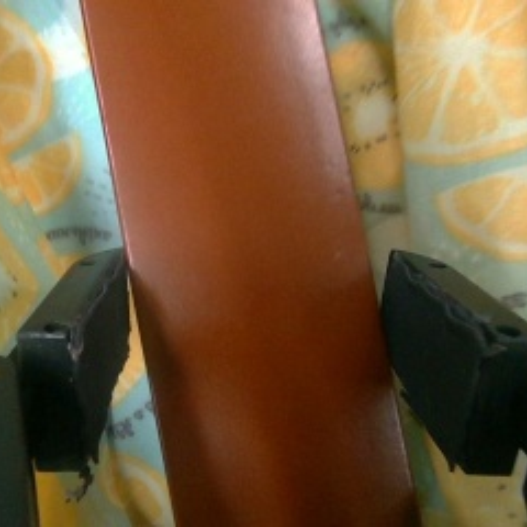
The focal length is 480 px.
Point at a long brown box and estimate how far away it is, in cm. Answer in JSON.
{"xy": [264, 352], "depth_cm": 9.0}
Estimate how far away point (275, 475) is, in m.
0.090
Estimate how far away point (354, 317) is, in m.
0.091
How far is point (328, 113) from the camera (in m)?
0.091
